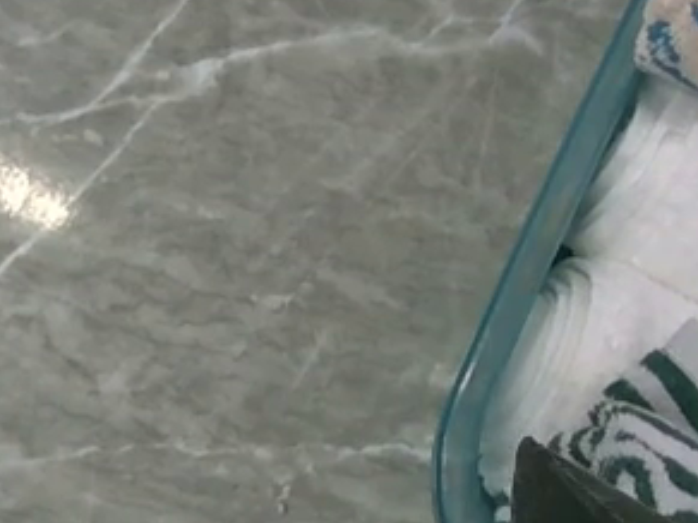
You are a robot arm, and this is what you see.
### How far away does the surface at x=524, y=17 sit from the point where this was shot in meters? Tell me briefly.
That's 0.440 metres.

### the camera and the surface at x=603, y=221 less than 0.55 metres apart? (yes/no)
Yes

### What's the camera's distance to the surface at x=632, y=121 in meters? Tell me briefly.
The surface at x=632, y=121 sits about 0.358 metres away.

